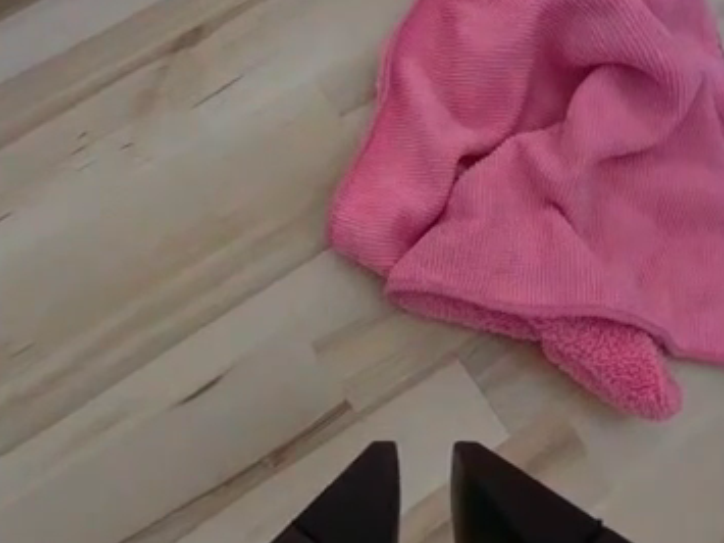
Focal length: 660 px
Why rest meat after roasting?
Resting lets the juices settle back through the meat, so less runs out when it's cut.
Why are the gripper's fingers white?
The gripper's fingers aren't white; they're black.
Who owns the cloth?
The photo can't show who owns the cloth.
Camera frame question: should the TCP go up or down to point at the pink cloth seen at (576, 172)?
up
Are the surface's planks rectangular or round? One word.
Rectangular
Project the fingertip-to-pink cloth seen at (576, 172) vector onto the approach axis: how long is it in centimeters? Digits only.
18.7
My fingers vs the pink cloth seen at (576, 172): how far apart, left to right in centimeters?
right: 7.6
